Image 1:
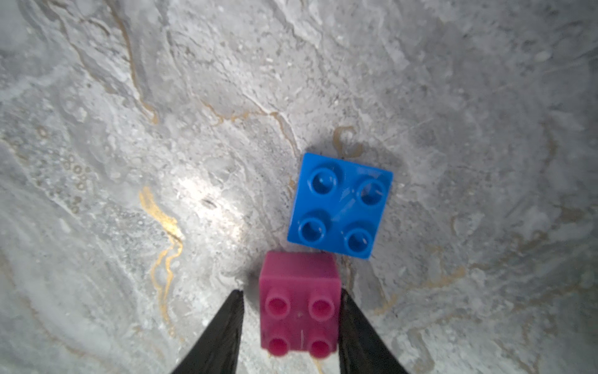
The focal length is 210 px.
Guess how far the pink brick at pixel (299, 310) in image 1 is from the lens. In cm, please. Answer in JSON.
{"estimate_cm": 8.1}
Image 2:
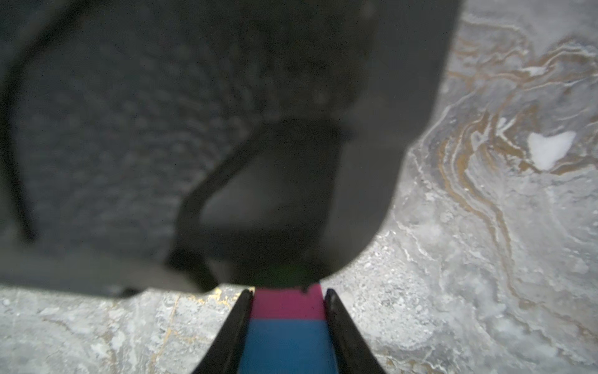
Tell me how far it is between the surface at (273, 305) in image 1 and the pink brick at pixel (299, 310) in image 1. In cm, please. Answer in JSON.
{"estimate_cm": 1.0}
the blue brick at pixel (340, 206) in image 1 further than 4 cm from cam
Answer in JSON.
{"estimate": true}
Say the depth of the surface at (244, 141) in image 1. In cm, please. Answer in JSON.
{"estimate_cm": 8.8}
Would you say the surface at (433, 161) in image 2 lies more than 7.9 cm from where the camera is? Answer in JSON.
{"estimate": true}
